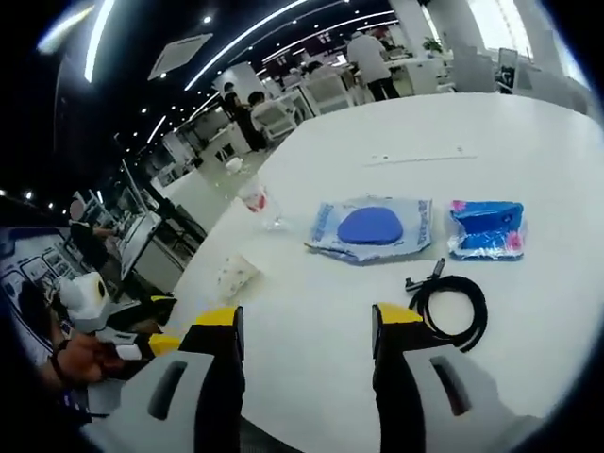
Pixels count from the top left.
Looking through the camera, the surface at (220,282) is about 32.3 centimeters away.
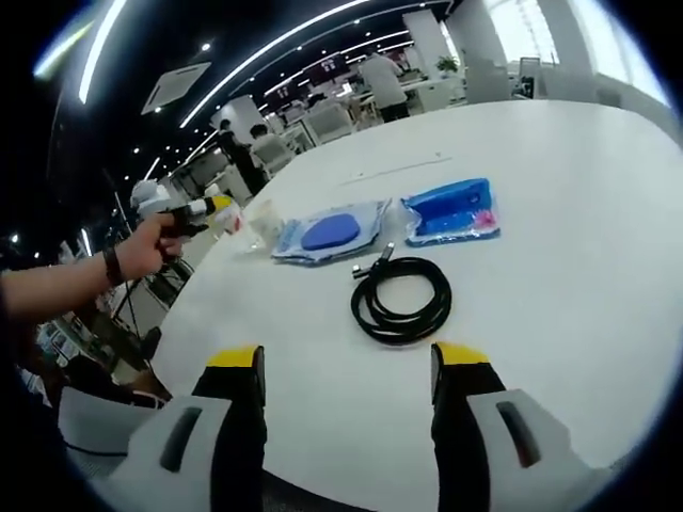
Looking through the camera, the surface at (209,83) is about 296.0 centimeters away.
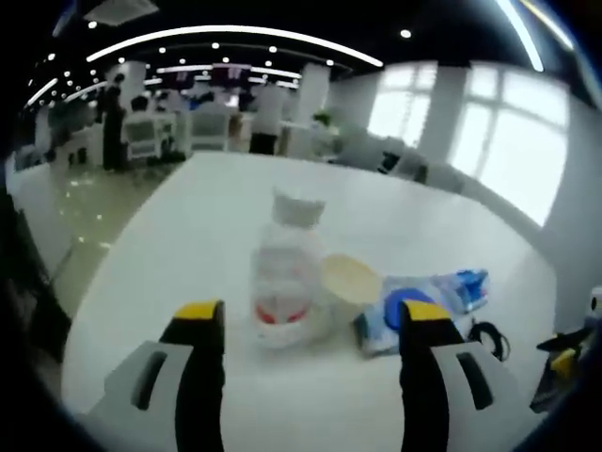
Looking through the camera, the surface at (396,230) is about 49.7 centimeters away.
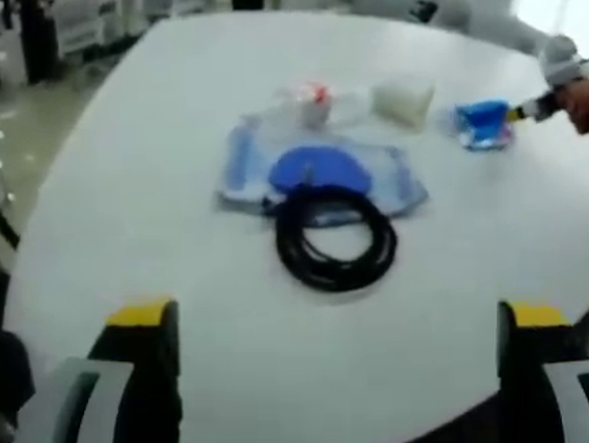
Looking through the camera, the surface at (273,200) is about 27.6 centimeters away.
